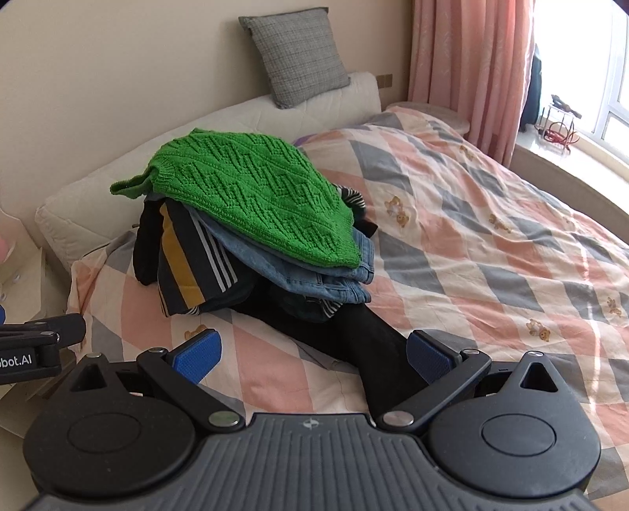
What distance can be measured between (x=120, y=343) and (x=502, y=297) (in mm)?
852

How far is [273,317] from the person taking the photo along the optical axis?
566 millimetres

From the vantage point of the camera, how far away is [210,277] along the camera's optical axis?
43.7 cm

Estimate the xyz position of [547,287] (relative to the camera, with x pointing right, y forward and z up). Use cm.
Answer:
(62.0, 59.8, -5.3)

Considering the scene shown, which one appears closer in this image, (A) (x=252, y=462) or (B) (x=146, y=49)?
(A) (x=252, y=462)

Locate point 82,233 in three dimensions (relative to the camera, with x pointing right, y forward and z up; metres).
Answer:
(-0.656, 0.644, 0.096)

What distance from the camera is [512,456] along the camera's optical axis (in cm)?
3.9

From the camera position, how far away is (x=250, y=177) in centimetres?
46.8

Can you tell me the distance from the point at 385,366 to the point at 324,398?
12.7 cm

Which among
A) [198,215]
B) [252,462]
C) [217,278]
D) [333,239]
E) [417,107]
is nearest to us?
[252,462]

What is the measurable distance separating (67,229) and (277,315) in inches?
26.34

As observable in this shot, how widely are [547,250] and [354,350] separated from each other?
66.4 cm

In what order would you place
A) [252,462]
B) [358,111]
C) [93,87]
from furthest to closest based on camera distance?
1. [358,111]
2. [93,87]
3. [252,462]

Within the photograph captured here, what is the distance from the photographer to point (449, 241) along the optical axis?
718mm

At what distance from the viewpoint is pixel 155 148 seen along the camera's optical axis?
0.762 m

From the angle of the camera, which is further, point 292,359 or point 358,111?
point 358,111

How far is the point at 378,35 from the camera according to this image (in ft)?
4.009

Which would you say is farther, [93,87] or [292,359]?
[93,87]

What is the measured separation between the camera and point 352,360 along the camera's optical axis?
538 millimetres

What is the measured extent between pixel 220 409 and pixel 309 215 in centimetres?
46.3

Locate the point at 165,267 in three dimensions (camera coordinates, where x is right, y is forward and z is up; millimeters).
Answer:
(-226, 411, 0)

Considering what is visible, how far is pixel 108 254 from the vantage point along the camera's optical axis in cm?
59.2

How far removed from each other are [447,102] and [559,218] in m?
1.114
